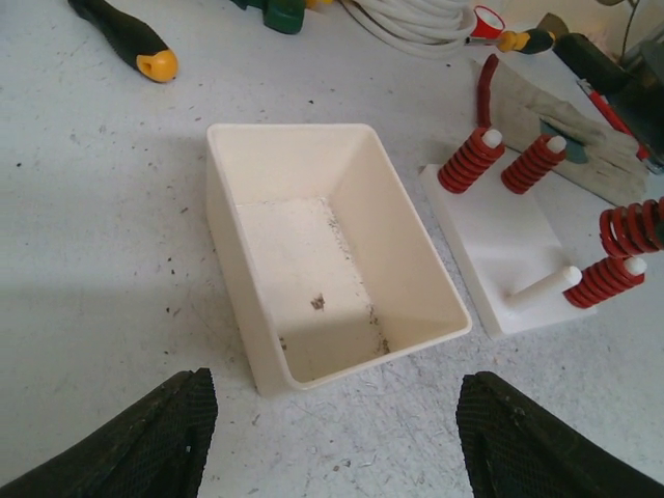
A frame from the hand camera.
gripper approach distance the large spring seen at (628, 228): 15.8 centimetres
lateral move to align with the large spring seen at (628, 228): 17.5 centimetres right
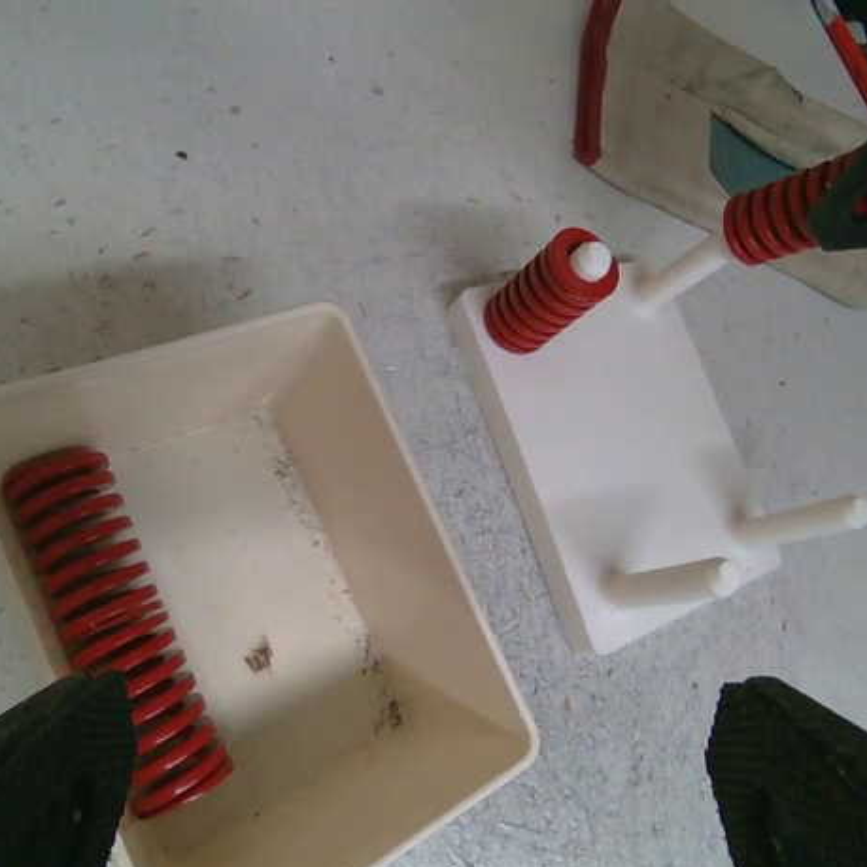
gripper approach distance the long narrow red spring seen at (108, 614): 9.5 centimetres
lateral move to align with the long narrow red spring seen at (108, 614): 9.1 centimetres left
